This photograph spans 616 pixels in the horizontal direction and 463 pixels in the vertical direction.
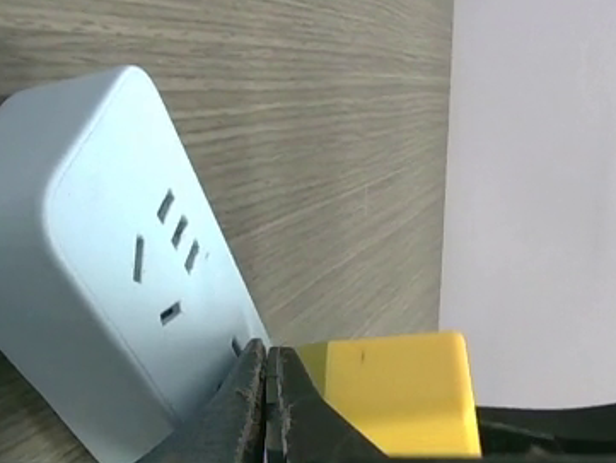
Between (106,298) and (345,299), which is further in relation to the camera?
(345,299)

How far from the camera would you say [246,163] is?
0.208 m

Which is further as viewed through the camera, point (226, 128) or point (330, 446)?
point (226, 128)

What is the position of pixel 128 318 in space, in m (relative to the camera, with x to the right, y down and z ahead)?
(-0.029, 0.014, 0.107)

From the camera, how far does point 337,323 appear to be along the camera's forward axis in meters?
0.295

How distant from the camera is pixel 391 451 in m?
0.143

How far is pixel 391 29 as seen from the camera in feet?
1.089

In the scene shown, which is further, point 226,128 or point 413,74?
point 413,74

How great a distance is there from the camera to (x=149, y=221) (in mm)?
114

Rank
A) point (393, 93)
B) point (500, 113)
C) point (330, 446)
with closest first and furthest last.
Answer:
point (330, 446) → point (393, 93) → point (500, 113)

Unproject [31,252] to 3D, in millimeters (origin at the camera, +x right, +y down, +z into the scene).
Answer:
(-38, 3, 92)

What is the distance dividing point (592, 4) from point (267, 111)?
34.8cm

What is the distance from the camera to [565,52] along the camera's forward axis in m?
0.484

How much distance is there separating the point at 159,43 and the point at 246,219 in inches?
2.56

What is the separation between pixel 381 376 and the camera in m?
0.153

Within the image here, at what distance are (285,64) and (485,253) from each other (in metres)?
0.338

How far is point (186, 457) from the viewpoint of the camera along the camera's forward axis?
0.267 ft

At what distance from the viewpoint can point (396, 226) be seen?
14.58 inches

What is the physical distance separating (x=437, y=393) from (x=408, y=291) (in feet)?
0.855

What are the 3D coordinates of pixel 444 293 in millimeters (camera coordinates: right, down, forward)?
(109, 49, 538)

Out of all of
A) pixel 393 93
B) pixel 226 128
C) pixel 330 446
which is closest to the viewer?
pixel 330 446

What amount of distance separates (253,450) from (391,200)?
10.93 inches

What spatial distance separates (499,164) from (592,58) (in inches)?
3.72
